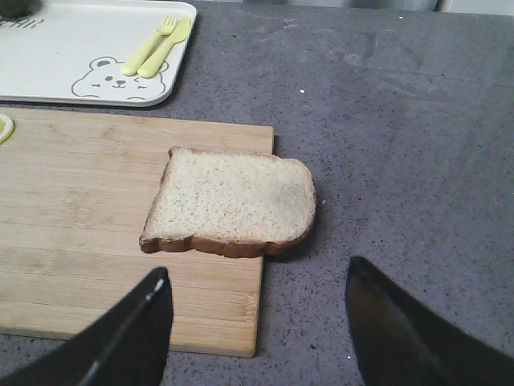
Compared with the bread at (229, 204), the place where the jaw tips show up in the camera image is lower.
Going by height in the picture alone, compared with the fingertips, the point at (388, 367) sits lower.
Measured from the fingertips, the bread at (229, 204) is 0.217m away.
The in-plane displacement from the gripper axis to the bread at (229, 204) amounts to 0.026m to the left and 0.062m down.
